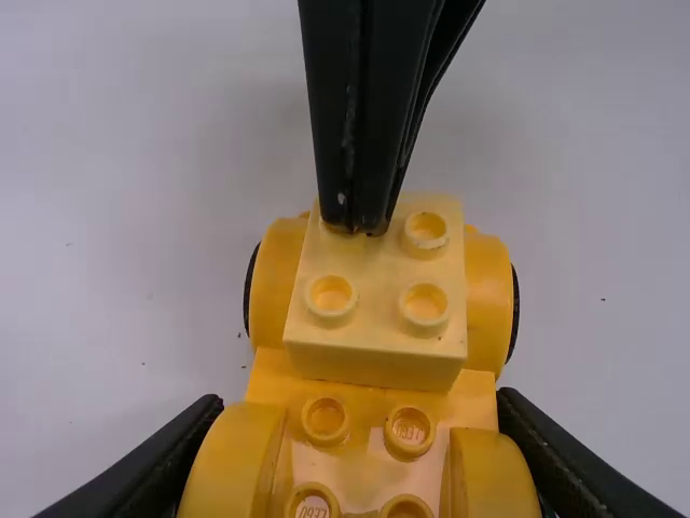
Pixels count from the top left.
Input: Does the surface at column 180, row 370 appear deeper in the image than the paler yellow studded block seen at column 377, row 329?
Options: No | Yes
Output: Yes
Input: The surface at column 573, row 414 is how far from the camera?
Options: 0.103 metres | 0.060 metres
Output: 0.103 metres
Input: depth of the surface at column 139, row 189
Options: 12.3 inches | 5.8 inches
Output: 5.8 inches
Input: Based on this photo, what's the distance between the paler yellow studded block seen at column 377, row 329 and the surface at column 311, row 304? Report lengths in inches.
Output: 0.5 inches
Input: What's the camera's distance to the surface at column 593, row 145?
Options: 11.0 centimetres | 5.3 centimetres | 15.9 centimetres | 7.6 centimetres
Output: 15.9 centimetres
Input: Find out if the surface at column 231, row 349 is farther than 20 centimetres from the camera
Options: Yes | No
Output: No
